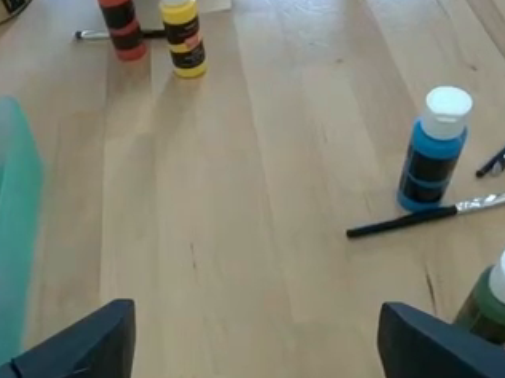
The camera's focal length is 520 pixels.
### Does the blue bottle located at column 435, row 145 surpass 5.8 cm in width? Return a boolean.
false

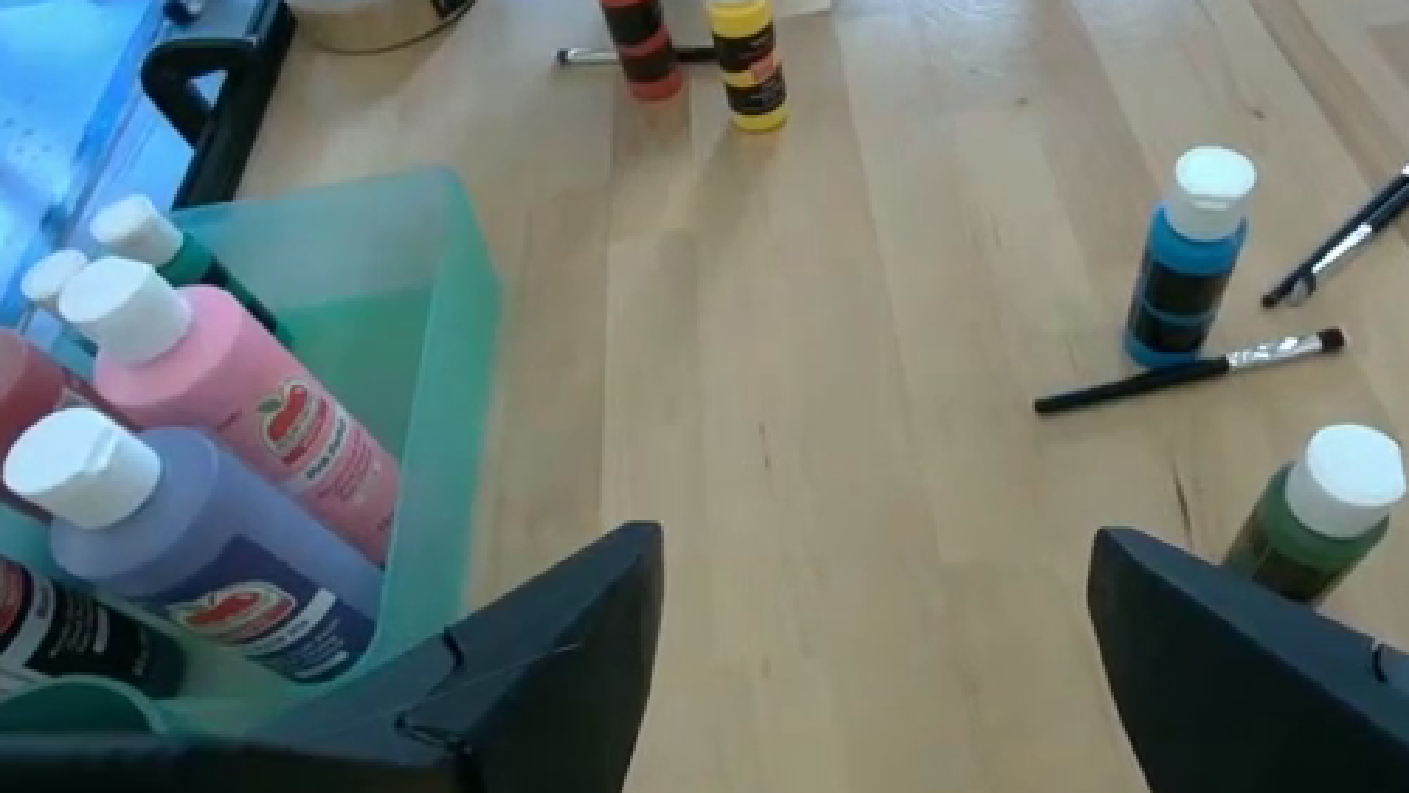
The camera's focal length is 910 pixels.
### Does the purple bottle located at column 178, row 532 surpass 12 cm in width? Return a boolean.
false

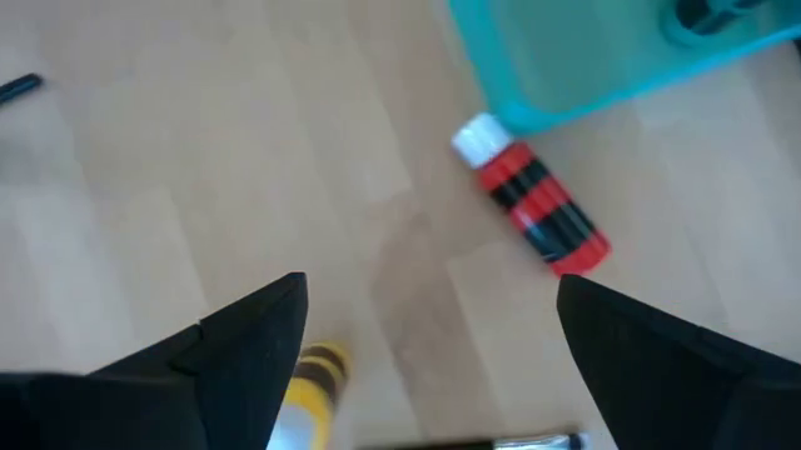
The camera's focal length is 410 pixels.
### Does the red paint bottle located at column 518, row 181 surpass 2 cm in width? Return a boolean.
true

